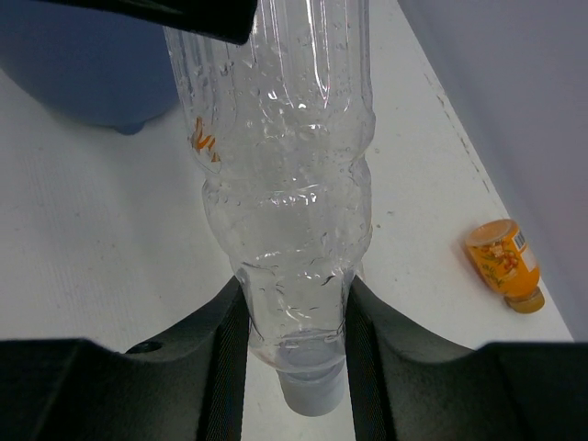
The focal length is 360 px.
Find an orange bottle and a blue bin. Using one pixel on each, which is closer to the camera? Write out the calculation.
Orange bottle: at (503, 256), depth ~ 42.7 cm
Blue bin: at (95, 64), depth ~ 28.8 cm
Compare the depths: 28.8 < 42.7
Answer: blue bin
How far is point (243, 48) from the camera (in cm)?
9.4
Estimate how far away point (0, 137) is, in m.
0.383
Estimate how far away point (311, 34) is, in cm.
9.1
